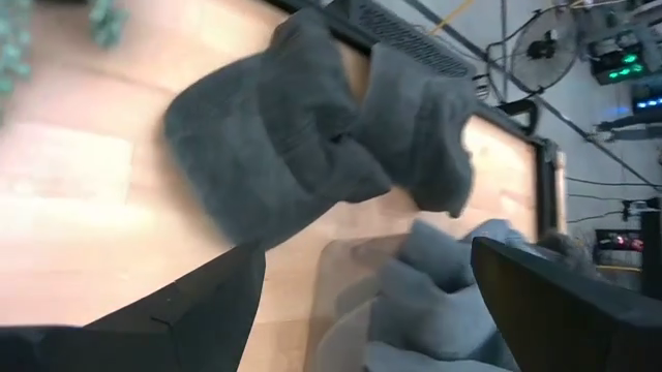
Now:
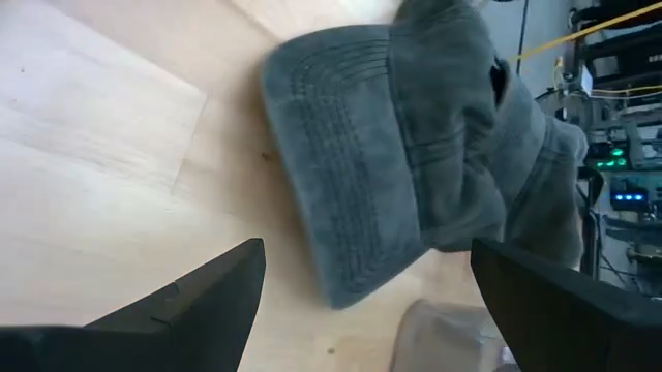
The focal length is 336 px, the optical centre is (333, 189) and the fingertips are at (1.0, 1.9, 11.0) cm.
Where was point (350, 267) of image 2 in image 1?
[244, 227]
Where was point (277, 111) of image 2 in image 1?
[172, 144]
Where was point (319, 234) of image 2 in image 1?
[215, 212]
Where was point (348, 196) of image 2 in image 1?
[230, 186]
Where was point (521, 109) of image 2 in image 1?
[389, 84]
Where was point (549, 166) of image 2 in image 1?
[428, 121]
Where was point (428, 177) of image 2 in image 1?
[294, 158]
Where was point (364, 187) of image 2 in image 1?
[241, 178]
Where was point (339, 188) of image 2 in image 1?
[222, 182]
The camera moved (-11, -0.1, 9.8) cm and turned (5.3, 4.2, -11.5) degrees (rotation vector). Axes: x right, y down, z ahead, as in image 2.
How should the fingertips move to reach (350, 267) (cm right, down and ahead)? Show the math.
In image 1: (244, 227)
Lens distortion: small
With the camera's turn undone = (244, 227) rotated by (-5.3, -4.2, 11.5) degrees = (207, 238)
Parallax in x = 207 - 350 = -143 px
Pixels from centre = 207 - 333 = -126 px
Depth = (focal length * move right - pixels from centre * move ahead) / parallax = (336 * (-11) - (-126) * 9.8) / (-143) = (-3696 - (-1234.8)) / (-143) = -2461.2 / (-143) = 17.2 cm
Right of the camera = (x - centre x) * depth / focal length = (350 - 333) * 17.2 / 336 = 0.9 cm
Down from the camera = (y - centre y) * depth / focal length = (267 - 189) * 17.2 / 336 = 4.0 cm
From the fingertips = (right, down, depth) - fingertips = (0.9, 4.0, 17.2) - (1.0, 1.9, 11.0) = (-0.1, 2.1, 6.2) cm
Would closing now pinch that exact spot? no
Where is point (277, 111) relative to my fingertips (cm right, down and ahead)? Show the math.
In image 1: (172, 144)
Lens distortion: small
With the camera's turn undone = (172, 144) rotated by (-5.3, -4.2, 11.5) degrees = (153, 140)
Parallax in x = 153 - 277 = -124 px
Pixels from centre = 153 - 333 = -180 px
Depth = (focal length * move right - pixels from centre * move ahead) / parallax = (336 * (-11) - (-180) * 9.8) / (-124) = (-3696 - (-1764)) / (-124) = -1932 / (-124) = 15.6 cm
Right of the camera = (x - centre x) * depth / focal length = (277 - 333) * 15.6 / 336 = -2.6 cm
Down from the camera = (y - centre y) * depth / focal length = (111 - 189) * 15.6 / 336 = -3.6 cm
From the fingertips = (right, down, depth) - fingertips = (-2.6, -3.6, 15.6) - (1.0, 1.9, 11.0) = (-3.6, -5.5, 4.6) cm
Would closing now pinch that exact spot? no
